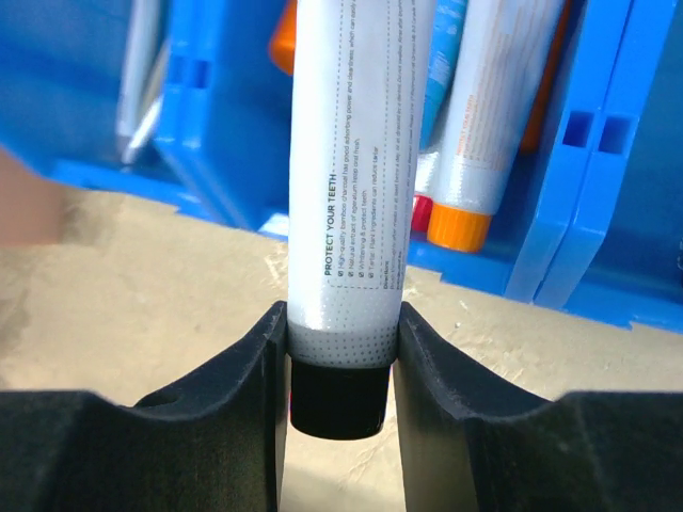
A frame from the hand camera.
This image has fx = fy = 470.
sensor-to-surface at (559,393) distance: 25.6 cm.
depth at the black cap at (337,403): 12.5 cm.
nearest to cam (the blue bin at (208,118)|the white toothpaste tube at (358,160)): The white toothpaste tube.
camera depth of the surface at (203,51): 18.6 cm.
3D distance between the white toothpaste tube at (358,160) and the black cap at (337,403): 6.5 cm.
